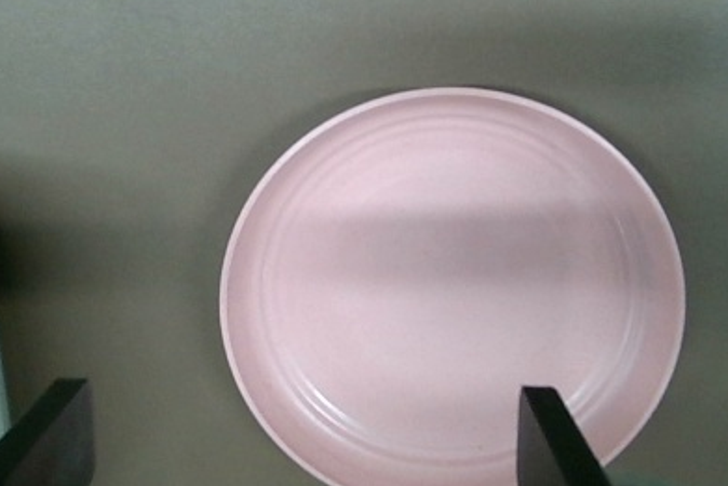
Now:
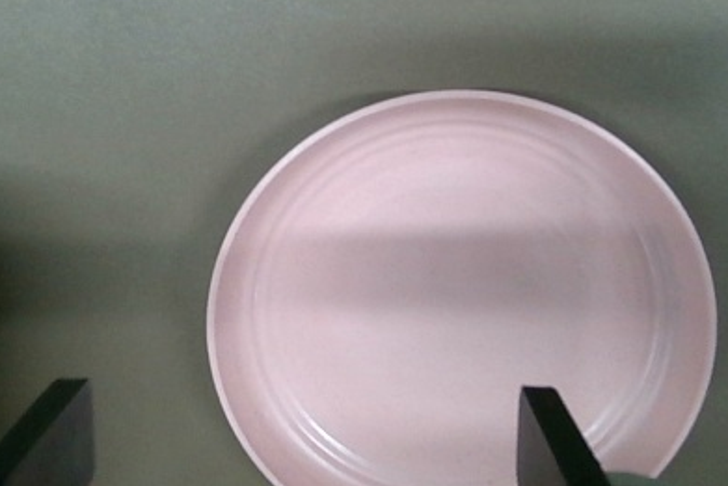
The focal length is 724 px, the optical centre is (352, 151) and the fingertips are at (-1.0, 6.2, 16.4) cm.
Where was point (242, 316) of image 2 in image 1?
[252, 294]
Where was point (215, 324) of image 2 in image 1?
[227, 302]
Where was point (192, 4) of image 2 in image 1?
[204, 8]
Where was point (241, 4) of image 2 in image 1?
[249, 8]
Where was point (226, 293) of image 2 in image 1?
[237, 273]
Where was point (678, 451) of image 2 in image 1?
[651, 417]
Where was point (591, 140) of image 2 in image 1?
[570, 134]
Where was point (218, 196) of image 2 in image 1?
[229, 185]
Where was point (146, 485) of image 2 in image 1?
[163, 450]
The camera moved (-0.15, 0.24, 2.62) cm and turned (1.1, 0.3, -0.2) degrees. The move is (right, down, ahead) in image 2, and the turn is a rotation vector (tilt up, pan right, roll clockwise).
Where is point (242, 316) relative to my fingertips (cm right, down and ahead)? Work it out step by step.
Same point in image 1: (252, 294)
Lens distortion: small
With the camera's turn undone = (252, 294) rotated by (-1.1, -0.3, 0.2) degrees = (247, 308)
Parallax in y = 308 - 316 = -8 px, too small to triangulate
Estimated depth: about 29.8 cm
Right of the camera = (x - centre x) * depth / focal length = (242 - 352) * 29.8 / 724 = -4.5 cm
Down from the camera = (y - centre y) * depth / focal length = (316 - 151) * 29.8 / 724 = 6.8 cm
From the fingertips = (right, down, depth) - fingertips = (-4.5, 6.8, 29.8) - (-1.0, 6.2, 16.4) = (-3.5, 0.6, 13.4) cm
If I closed now, would that point be between the fingertips? no
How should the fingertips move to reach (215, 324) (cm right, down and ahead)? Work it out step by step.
Same point in image 1: (227, 302)
Lens distortion: small
With the camera's turn undone = (227, 302) rotated by (-1.1, -0.3, 0.2) degrees = (222, 316)
Parallax in y = 316 - 324 = -8 px, too small to triangulate
Estimated depth: about 29.0 cm
Right of the camera = (x - centre x) * depth / focal length = (215 - 352) * 29.0 / 724 = -5.5 cm
Down from the camera = (y - centre y) * depth / focal length = (324 - 151) * 29.0 / 724 = 6.9 cm
From the fingertips = (right, down, depth) - fingertips = (-5.5, 6.9, 29.0) - (-1.0, 6.2, 16.4) = (-4.5, 0.7, 12.6) cm
If I closed now, would that point be between the fingertips? no
